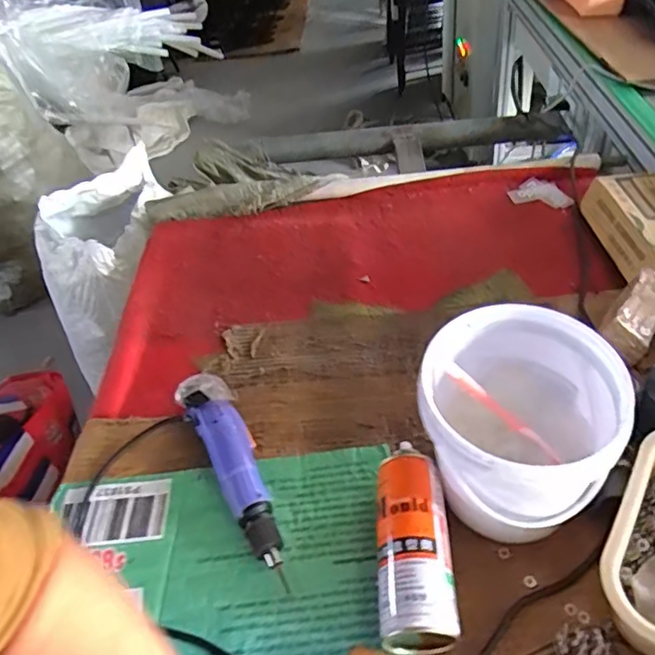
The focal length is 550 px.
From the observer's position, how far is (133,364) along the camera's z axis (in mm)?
800

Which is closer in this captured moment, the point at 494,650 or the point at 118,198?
the point at 494,650

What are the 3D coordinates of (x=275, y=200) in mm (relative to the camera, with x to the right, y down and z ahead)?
(-97, -241, 1026)

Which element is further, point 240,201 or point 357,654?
point 240,201

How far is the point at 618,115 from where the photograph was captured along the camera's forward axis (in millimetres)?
1089

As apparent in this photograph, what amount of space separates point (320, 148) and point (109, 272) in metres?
0.526

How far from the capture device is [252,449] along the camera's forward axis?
2.199 feet

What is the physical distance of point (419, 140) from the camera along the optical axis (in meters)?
1.186

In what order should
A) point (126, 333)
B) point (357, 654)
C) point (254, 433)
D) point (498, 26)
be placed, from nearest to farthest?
1. point (357, 654)
2. point (254, 433)
3. point (126, 333)
4. point (498, 26)

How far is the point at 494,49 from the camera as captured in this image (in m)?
2.141

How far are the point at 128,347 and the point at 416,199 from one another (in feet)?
1.823

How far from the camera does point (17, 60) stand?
228.3 cm

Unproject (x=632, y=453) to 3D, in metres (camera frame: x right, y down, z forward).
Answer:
(0.293, 0.121, 0.530)

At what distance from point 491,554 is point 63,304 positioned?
2.858 feet

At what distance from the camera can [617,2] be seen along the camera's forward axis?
1273mm

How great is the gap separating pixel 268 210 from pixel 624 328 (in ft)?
2.133

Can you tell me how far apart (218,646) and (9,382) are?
1.073 metres

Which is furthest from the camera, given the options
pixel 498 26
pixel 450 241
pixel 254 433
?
pixel 498 26

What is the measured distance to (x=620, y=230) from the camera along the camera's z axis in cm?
78.8

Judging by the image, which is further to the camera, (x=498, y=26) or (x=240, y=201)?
(x=498, y=26)

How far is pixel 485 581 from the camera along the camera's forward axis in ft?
1.803

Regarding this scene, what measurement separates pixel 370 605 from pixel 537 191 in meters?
0.734

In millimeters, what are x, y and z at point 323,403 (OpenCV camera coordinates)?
(-5, 95, 715)
